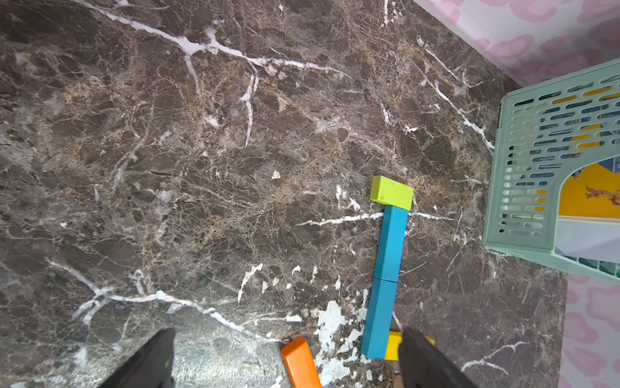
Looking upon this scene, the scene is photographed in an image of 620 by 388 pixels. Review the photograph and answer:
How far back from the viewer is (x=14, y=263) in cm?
17.4

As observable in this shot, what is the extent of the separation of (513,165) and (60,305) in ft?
2.015

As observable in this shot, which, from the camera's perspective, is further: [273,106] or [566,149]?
[566,149]

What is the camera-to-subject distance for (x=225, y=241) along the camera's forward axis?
0.252 m

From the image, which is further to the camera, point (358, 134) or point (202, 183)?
point (358, 134)

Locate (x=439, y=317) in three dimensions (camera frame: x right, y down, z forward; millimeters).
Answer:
(198, 179, 412)

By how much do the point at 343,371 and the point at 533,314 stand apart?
0.471 metres

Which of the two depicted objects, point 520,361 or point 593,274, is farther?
point 520,361

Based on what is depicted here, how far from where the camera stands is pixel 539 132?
1.444 ft

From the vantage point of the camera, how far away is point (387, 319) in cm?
33.7

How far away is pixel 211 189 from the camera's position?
9.73 inches

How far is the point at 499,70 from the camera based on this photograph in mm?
505

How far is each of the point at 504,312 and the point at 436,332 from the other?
0.607ft

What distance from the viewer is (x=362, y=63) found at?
0.345 meters

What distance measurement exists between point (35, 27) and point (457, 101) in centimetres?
51.8

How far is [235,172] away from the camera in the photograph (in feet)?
0.850

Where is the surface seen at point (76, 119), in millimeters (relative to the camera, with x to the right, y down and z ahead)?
(-192, -57, 195)

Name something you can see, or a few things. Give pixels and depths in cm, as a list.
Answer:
- half-built giraffe (390, 248): 34.2 cm
